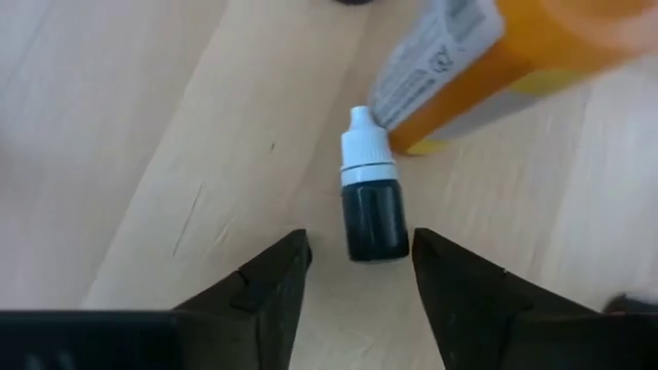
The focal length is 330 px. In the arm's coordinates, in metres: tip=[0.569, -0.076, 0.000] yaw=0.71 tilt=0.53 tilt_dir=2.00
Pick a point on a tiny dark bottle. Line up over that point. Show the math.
Tiny dark bottle: pixel (371, 200)
Spot straight below the gripper: (362, 246)
Gap right in the picture ≈ -0.002 m
Gap up in the picture ≈ 0.013 m
Picture right, in the arm's axes = (cos(yaw), sin(yaw)) = (cos(0.71), sin(0.71)) = (0.758, 0.652)
Picture up, in the arm's axes = (-sin(yaw), cos(yaw)) = (-0.652, 0.758)
Move = gap right × picture right + gap up × picture up = -0.002 × (0.758, 0.652) + 0.013 × (-0.652, 0.758) = (-0.010, 0.009) m
Goal = tip + move = (0.569, -0.076) + (-0.010, 0.009) = (0.559, -0.067) m
Distance to move = √((-0.010)² + 0.009²) = 0.013 m
Lined up to begin with (within 0.02 m)? 0.013 < 0.02, so yes
